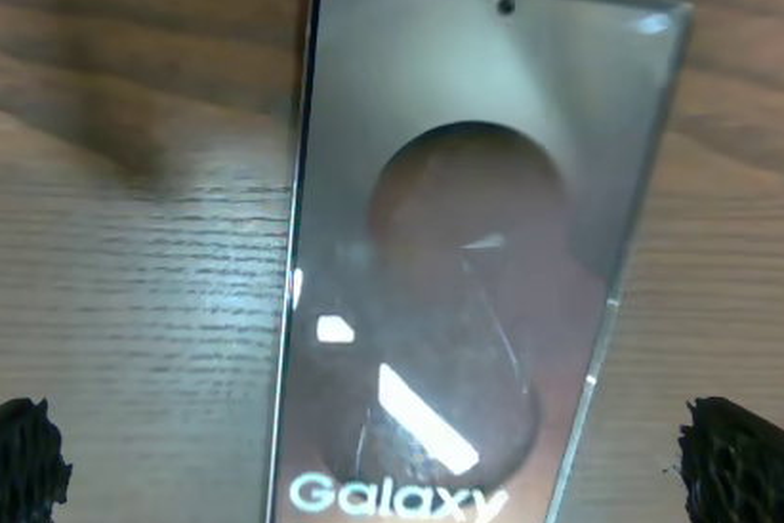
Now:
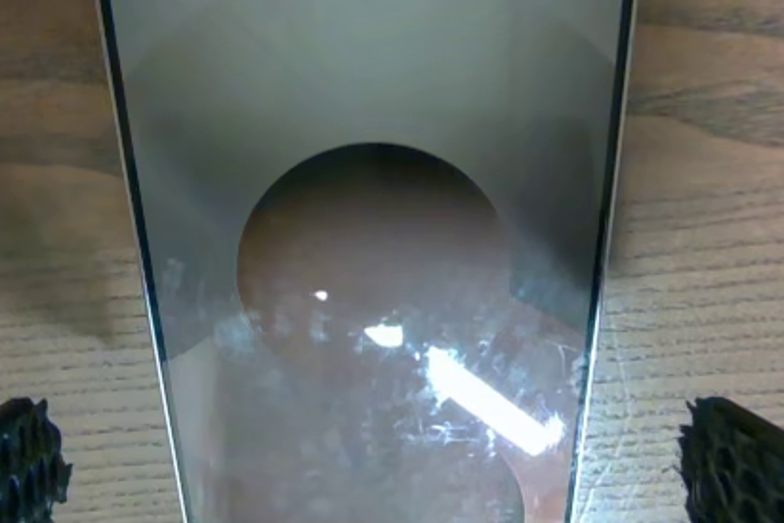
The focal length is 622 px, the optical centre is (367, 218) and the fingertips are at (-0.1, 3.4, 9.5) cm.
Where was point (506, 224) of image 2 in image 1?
[569, 195]
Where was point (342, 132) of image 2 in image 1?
[466, 111]
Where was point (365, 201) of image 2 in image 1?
[471, 165]
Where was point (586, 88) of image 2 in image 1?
[640, 105]
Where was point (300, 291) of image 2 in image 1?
[411, 225]
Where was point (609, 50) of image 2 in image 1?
[661, 80]
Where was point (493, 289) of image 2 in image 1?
[552, 240]
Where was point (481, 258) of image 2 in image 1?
[547, 218]
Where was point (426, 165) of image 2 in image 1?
[520, 144]
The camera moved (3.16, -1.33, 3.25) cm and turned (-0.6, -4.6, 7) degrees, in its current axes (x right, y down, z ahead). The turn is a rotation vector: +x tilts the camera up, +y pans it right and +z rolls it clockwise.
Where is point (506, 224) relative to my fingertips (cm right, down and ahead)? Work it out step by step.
Match in image 1: (569, 195)
Lens distortion: small
Corrected for the turn = (569, 195) rotated by (0.6, 4.6, -7) degrees = (621, 159)
Shift in x = 621 − 506 = 115 px
Pixels from centre = 621 − 367 = 254 px
Depth = (focal length × move right − pixels from centre × move ahead) ÷ shift = (622 × 3.16 − 254 × 3.25) ÷ 115 = (1965.52 − 825.5) ÷ 115 = 1140.02 ÷ 115 = 9.9 cm
Right of the camera = (x − centre x) × depth ÷ focal length = (506 − 367) × 9.9 ÷ 622 = 2.2 cm
Down from the camera = (y − centre y) × depth ÷ focal length = (224 − 218) × 9.9 ÷ 622 = 0.1 cm
From the fingertips = (right, down, depth) − fingertips = (2.2, 0.1, 9.9) − (-0.1, 3.4, 9.5) = (2.3, -3.3, 0.4) cm
Between the fingers? no
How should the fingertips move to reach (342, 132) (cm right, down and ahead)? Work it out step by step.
Match in image 1: (466, 111)
Lens distortion: small
Corrected for the turn = (466, 111) rotated by (0.6, 4.6, -7) degrees = (504, 88)
Shift in x = 504 − 342 = 162 px
Pixels from centre = 504 − 367 = 137 px
Depth = (focal length × move right − pixels from centre × move ahead) ÷ shift = (622 × 3.16 − 137 × 3.25) ÷ 162 = (1965.52 − 445.25) ÷ 162 = 1520.27 ÷ 162 = 9.4 cm
Right of the camera = (x − centre x) × depth ÷ focal length = (342 − 367) × 9.4 ÷ 622 = -0.4 cm
Down from the camera = (y − centre y) × depth ÷ focal length = (132 − 218) × 9.4 ÷ 622 = -1.3 cm
From the fingertips = (right, down, depth) − fingertips = (-0.4, -1.3, 9.4) − (-0.1, 3.4, 9.5) = (-0.3, -4.7, -0.1) cm
Between the fingers? no
